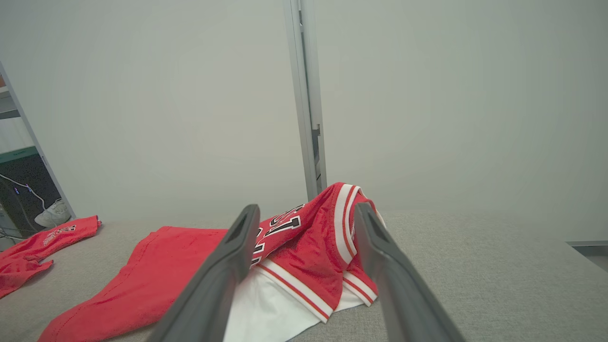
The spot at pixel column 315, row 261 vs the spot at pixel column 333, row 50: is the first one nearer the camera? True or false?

True.

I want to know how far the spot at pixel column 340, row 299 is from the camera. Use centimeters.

24.8 centimetres.

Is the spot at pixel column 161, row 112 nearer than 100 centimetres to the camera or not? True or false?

True.

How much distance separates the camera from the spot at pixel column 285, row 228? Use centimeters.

24.4 centimetres.

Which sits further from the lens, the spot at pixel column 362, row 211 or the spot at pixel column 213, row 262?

The spot at pixel column 362, row 211.

